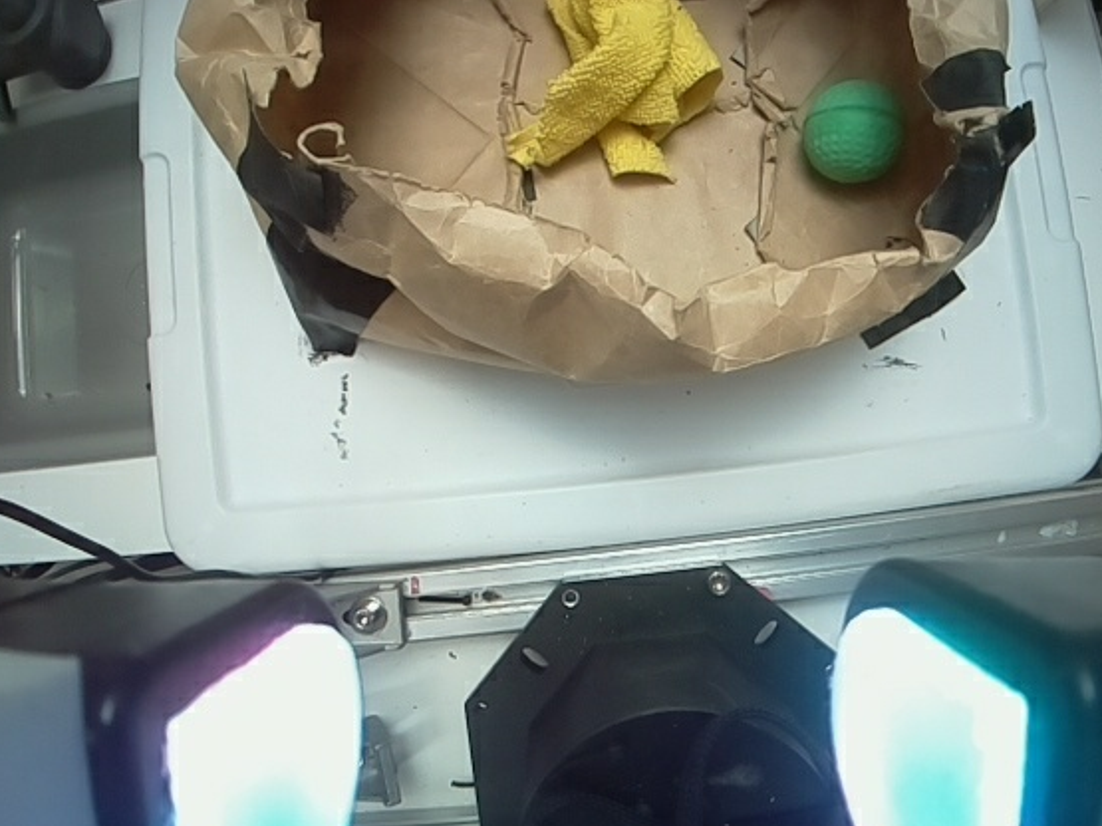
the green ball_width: 0.039 metres.
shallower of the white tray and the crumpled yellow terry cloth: The crumpled yellow terry cloth.
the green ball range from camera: 0.251 metres.
